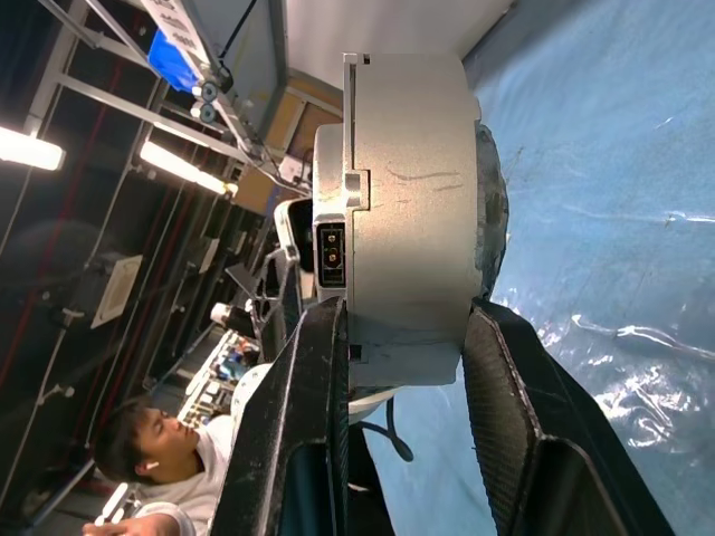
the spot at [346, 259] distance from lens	3.6 in.
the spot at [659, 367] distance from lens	7.9 in.
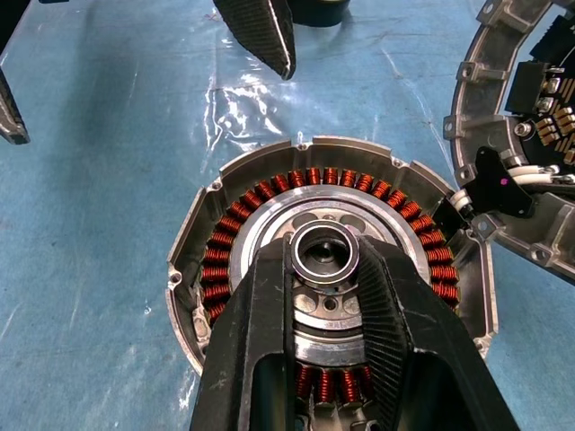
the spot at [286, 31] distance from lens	4.2 in.
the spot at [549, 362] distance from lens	4.6 in.
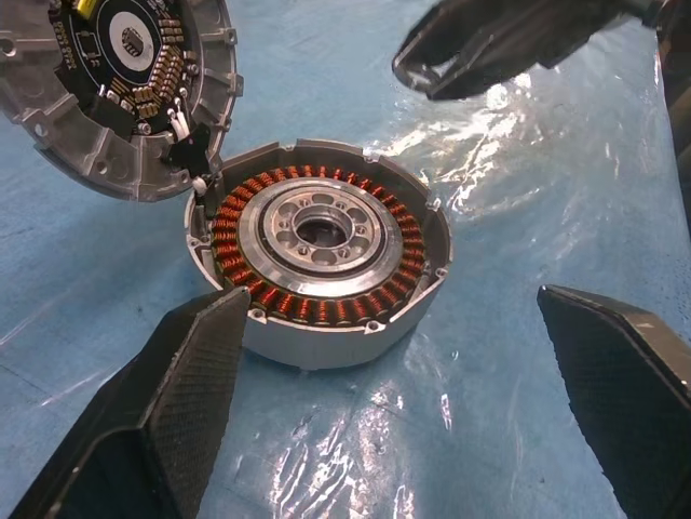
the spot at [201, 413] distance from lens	2.9 in.
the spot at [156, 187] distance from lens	5.2 in.
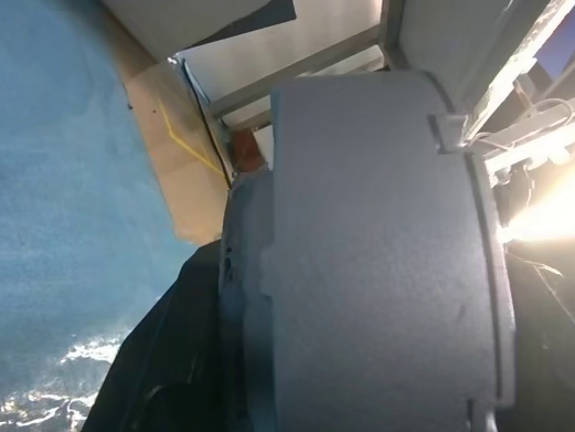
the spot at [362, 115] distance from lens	2.9 in.
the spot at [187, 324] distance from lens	2.6 in.
